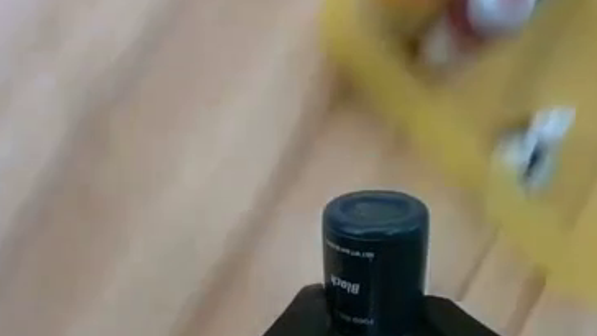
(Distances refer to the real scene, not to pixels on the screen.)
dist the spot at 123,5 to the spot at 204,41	4.6 centimetres
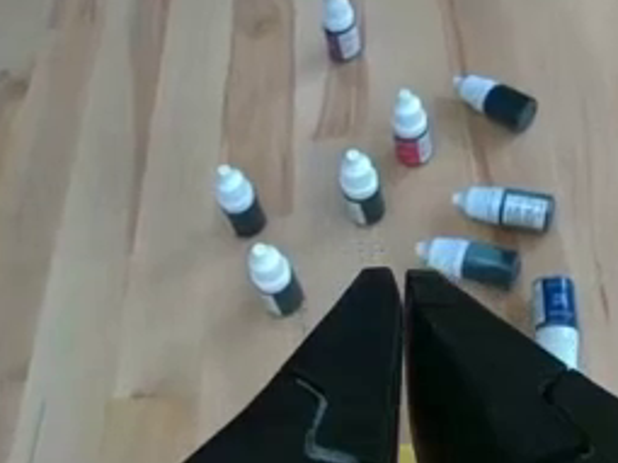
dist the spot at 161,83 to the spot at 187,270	14.1 centimetres
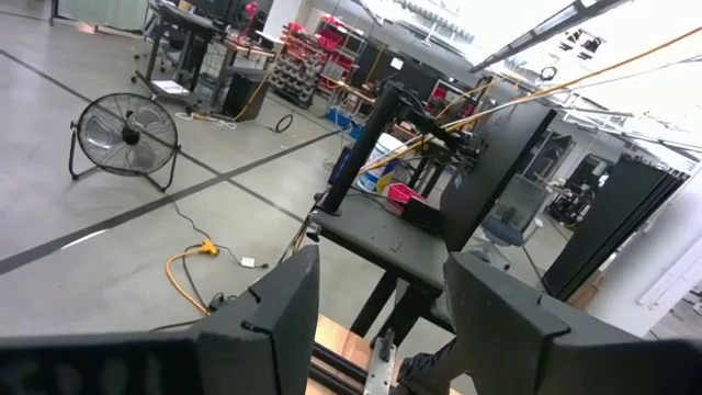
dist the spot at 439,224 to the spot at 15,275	181.5 centimetres
